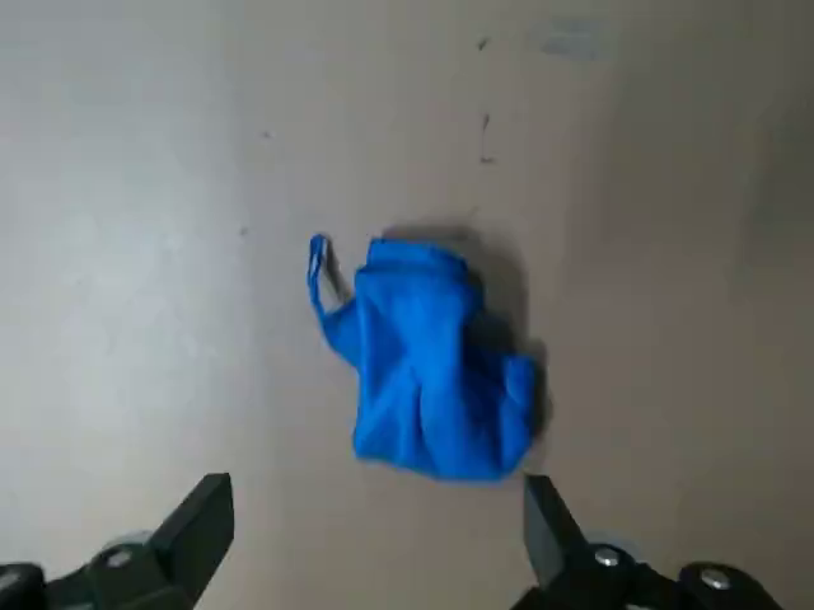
### So how far away from us is the blue cloth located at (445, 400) in this picture? [millimeters]
Roughly 267 millimetres.

### Does reaching the blue cloth mean moving the hand left or right?
right

